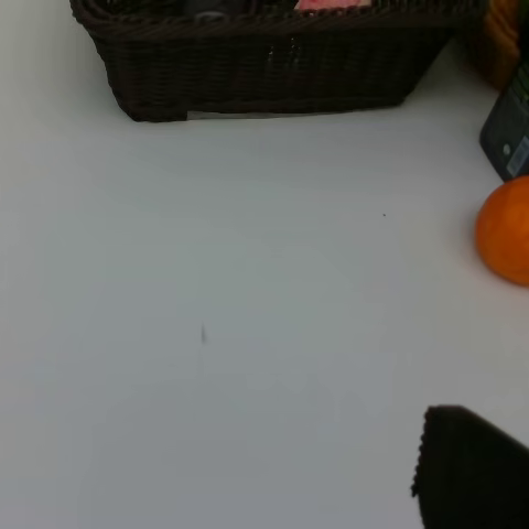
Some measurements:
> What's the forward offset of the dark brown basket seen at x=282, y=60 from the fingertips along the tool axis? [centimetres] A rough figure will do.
41 centimetres
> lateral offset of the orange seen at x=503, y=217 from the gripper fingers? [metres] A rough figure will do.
right 0.21 metres
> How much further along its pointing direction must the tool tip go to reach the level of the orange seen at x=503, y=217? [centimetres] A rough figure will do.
32 centimetres
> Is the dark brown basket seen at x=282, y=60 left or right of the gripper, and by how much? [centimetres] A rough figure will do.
right 7 centimetres
